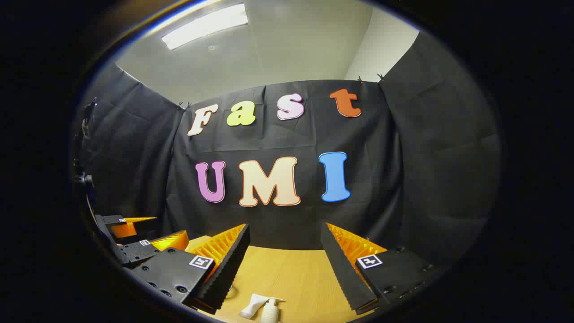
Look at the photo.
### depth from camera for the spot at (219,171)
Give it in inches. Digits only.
37.1

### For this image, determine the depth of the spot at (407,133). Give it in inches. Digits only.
26.0

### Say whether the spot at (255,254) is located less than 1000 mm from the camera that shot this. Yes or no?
yes

